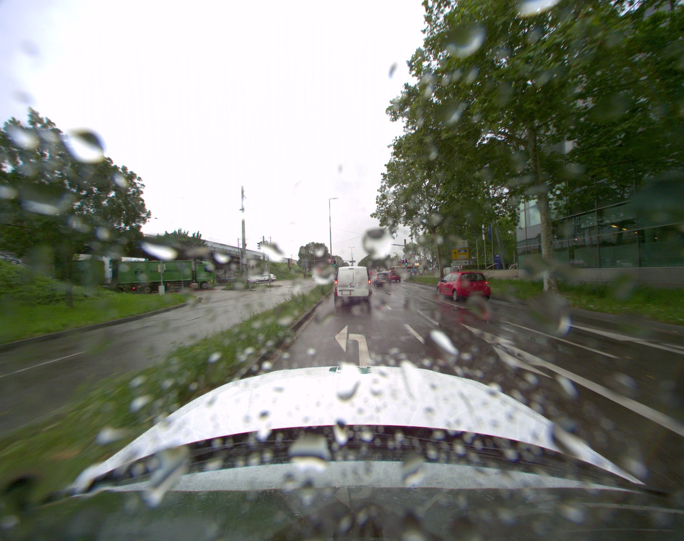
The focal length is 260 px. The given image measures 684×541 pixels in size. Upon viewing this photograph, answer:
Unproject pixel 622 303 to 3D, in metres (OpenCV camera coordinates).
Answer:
(9.38, 1.16, 8.72)

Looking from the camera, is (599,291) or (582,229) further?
(582,229)

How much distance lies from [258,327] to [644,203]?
36.8 m

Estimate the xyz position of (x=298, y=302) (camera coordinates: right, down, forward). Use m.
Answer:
(-1.88, 1.26, 9.87)

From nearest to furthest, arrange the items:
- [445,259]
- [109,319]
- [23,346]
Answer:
[23,346] < [109,319] < [445,259]

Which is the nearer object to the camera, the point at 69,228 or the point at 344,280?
the point at 344,280

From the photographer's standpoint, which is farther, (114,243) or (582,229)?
(582,229)

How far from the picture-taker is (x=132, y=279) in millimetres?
29185

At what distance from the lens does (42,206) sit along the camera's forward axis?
37.8 feet

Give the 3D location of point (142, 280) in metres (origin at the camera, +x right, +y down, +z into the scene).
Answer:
(-23.68, 1.29, 29.71)

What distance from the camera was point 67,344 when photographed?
8.84 metres

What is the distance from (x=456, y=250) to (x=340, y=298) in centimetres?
1571

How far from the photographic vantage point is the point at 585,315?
8.12 m

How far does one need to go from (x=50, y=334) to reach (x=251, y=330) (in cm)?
808

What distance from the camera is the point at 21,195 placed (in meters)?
11.0

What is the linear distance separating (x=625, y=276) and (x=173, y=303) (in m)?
29.7

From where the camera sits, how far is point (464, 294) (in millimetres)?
11873

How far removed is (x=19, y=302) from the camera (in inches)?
507

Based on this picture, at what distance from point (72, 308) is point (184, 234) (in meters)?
69.4

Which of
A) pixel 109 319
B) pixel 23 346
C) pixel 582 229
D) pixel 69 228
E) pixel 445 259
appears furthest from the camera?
pixel 582 229

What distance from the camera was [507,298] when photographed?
12.5 meters

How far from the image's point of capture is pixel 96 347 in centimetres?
647

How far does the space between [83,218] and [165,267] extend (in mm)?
18217
